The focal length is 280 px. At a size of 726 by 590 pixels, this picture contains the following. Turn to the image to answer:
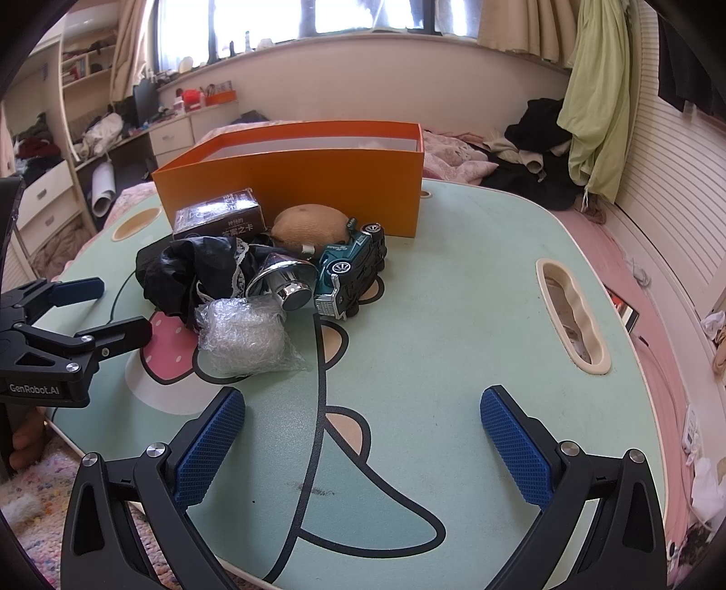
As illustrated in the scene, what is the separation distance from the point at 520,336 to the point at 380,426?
0.334 ft

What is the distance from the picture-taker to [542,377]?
13.1cm

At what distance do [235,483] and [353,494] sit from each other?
0.183 ft

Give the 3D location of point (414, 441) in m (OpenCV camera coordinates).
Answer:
(0.025, 0.062, 0.117)

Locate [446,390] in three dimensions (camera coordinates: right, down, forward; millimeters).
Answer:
(44, 43, 134)

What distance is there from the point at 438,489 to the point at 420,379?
5.8 cm

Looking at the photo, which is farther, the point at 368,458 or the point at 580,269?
the point at 580,269

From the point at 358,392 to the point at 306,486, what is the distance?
54mm

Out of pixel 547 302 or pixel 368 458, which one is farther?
pixel 547 302

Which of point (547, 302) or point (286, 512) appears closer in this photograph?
point (286, 512)

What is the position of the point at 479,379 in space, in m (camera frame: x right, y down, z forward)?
(0.064, 0.039, 0.136)

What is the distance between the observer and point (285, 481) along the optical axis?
0.10 metres

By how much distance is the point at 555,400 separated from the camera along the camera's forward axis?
4.71 inches

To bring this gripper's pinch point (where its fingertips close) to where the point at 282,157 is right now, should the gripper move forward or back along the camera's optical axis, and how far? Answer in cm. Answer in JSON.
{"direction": "forward", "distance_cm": 5.5}

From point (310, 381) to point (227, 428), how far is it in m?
0.05

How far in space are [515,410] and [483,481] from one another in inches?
1.50

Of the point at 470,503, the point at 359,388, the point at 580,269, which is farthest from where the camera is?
the point at 580,269

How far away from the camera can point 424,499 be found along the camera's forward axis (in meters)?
0.10

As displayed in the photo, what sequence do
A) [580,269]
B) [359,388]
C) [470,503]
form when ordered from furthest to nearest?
1. [580,269]
2. [359,388]
3. [470,503]

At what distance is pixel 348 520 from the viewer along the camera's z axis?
0.299 ft

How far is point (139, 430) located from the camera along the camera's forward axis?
0.11 meters

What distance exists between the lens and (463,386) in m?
0.14

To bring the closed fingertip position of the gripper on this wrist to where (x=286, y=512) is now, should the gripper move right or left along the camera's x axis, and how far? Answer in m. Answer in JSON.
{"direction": "left", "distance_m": 0.033}

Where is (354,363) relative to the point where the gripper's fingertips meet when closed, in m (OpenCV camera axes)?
(-0.004, -0.006, 0.021)

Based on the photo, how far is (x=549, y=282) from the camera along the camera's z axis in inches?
7.62

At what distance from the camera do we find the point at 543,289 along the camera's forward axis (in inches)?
7.07

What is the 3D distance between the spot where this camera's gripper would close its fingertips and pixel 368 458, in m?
0.04
